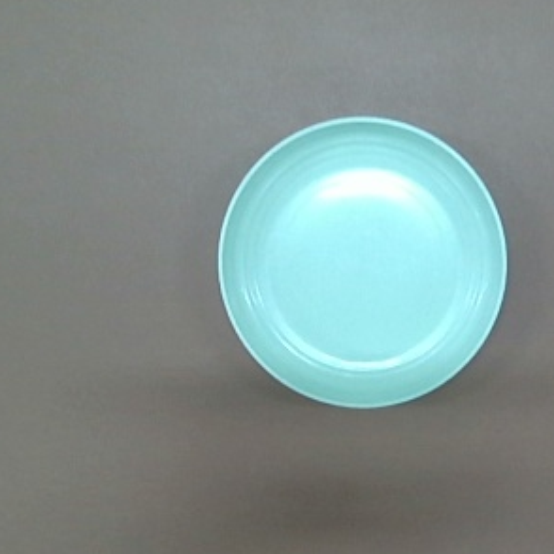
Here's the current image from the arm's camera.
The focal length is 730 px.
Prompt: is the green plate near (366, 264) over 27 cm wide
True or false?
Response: false

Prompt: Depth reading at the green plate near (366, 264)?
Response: roughly 52.0 cm

